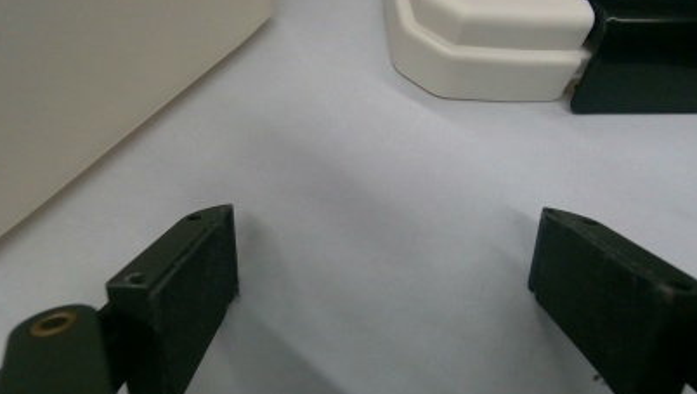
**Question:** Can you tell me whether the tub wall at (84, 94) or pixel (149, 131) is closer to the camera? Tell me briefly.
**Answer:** The tub wall at (84, 94) is closer.

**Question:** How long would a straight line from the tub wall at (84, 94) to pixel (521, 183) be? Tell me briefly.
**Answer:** Estimated: 12.8 centimeters.

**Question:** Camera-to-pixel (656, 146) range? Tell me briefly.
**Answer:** It's about 12.3 centimeters away.

